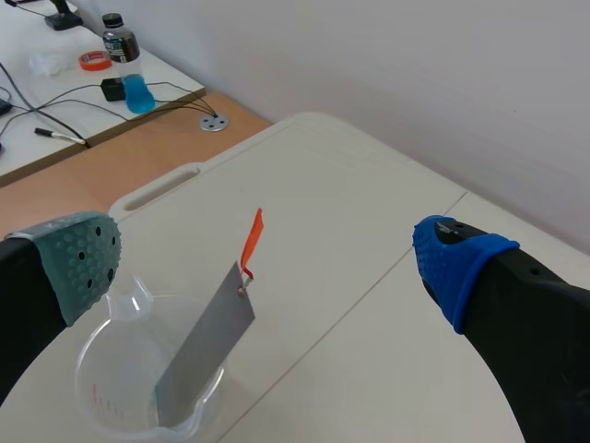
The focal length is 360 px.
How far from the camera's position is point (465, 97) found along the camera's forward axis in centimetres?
52.8

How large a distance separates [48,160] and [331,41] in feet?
2.179

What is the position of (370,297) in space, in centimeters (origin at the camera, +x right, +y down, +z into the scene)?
(6.8, 7.6, 35.3)

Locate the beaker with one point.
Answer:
[129,392]

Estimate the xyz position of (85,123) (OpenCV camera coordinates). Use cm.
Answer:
(-52.7, -23.6, 87.5)

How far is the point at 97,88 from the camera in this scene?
3.205 ft

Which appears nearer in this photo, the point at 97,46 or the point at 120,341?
the point at 120,341

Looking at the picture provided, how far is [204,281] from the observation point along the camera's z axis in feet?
1.185

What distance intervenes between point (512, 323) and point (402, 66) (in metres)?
0.573

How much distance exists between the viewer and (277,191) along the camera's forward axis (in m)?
0.444

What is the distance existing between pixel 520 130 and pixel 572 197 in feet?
0.386

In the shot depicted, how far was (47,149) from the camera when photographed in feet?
2.642

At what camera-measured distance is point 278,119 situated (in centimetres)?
88.0

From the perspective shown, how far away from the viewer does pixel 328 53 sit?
65.9 centimetres

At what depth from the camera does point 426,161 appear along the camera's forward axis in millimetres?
638

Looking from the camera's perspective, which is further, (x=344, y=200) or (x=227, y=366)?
(x=344, y=200)

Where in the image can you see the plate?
[204, 343]

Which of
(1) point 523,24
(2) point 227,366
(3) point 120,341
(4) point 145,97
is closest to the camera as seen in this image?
(3) point 120,341

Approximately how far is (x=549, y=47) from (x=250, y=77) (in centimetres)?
62.1
